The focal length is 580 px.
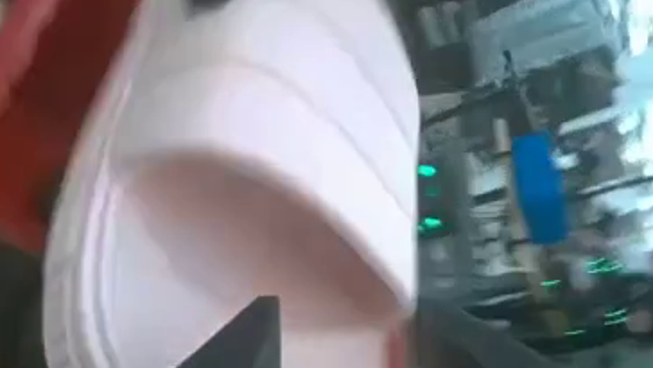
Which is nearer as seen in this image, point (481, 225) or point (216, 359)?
point (216, 359)

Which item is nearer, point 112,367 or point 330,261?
point 112,367

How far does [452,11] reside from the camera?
23.4cm

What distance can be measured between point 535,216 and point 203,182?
3.789m

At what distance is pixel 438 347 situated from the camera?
0.259 feet

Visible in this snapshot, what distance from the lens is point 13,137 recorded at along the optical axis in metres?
0.509

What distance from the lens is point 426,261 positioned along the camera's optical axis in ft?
13.453

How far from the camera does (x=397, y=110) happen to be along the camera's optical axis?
161 mm

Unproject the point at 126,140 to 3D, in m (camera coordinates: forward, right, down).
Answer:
(0.123, -0.043, -0.009)

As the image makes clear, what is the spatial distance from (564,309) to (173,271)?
4058mm

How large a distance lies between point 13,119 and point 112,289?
18.85 inches

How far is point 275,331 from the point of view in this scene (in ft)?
0.288

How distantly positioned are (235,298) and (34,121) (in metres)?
0.484

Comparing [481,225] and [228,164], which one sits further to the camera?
[481,225]

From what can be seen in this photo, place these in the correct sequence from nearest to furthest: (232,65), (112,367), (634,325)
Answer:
1. (112,367)
2. (232,65)
3. (634,325)

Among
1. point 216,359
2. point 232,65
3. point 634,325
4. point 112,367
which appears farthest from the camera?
point 634,325

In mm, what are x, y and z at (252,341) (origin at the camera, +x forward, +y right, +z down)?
(78, -10, 22)

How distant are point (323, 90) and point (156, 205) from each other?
0.046m

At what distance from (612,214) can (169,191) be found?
4.255 m

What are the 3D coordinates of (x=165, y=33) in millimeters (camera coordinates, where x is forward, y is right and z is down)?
(140, -39, -36)

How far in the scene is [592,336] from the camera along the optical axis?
12.129 ft

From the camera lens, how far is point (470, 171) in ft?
13.733

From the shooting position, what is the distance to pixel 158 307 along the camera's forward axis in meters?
0.120
